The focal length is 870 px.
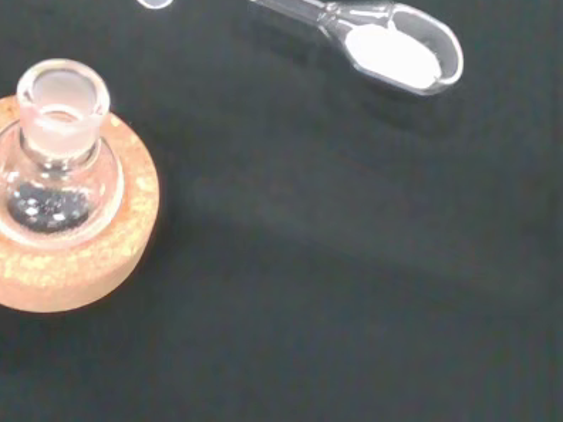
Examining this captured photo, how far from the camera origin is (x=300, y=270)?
0.364m

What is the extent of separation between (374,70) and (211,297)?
140 mm

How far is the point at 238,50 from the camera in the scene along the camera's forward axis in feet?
1.308

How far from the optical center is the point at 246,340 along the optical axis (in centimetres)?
34.5

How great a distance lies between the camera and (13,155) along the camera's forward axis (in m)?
0.295

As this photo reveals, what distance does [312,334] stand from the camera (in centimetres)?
35.5

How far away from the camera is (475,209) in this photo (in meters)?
0.402

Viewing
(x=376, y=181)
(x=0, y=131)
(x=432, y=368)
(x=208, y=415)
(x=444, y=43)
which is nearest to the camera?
(x=0, y=131)

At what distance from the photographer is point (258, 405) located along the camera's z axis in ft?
1.105

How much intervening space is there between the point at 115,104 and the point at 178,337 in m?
0.104

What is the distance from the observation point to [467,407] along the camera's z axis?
362 mm

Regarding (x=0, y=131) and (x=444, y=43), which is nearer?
(x=0, y=131)

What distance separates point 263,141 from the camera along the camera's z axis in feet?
1.259

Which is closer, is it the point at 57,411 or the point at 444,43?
the point at 57,411

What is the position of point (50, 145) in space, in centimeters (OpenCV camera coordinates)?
(-7.2, -2.0, 27.1)

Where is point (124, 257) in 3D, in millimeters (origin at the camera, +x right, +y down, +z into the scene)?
(-57, 17, 315)

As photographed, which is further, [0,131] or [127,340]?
[127,340]

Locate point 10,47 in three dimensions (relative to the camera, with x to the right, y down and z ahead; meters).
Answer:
(-0.113, -0.068, 0.366)

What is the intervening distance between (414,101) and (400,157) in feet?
0.107

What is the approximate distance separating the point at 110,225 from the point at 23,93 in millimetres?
69

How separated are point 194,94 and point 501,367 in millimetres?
179

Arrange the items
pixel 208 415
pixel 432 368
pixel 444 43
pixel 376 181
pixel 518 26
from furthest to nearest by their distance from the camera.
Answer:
pixel 518 26
pixel 444 43
pixel 376 181
pixel 432 368
pixel 208 415
